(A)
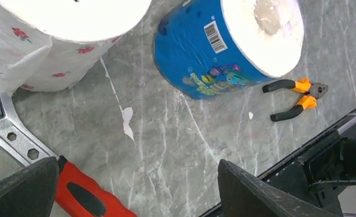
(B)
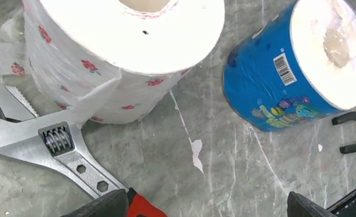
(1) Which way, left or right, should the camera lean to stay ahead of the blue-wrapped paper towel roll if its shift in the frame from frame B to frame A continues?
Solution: left
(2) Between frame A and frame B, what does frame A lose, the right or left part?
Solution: left
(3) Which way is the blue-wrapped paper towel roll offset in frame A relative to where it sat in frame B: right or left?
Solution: left
